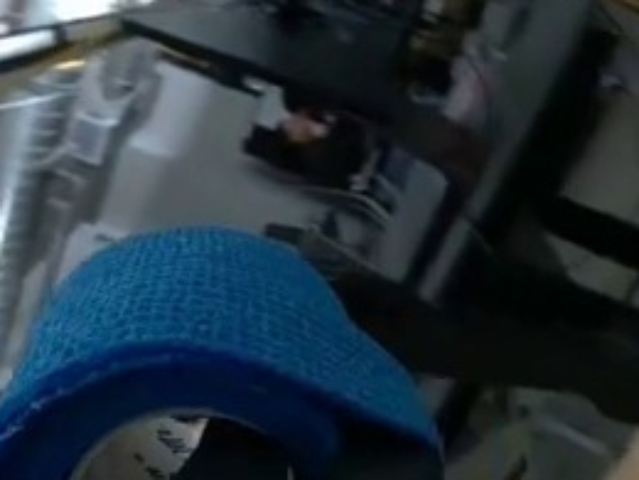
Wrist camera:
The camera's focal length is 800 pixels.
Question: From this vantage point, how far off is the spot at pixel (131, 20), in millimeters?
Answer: 966 mm

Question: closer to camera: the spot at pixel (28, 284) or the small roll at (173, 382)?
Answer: the small roll at (173, 382)

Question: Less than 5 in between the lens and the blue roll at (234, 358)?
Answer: yes

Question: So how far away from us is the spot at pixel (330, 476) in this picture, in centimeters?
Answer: 7.9 cm

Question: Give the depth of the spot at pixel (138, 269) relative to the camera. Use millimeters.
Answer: 99 mm

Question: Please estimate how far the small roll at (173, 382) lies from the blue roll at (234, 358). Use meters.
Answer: 0.007 m

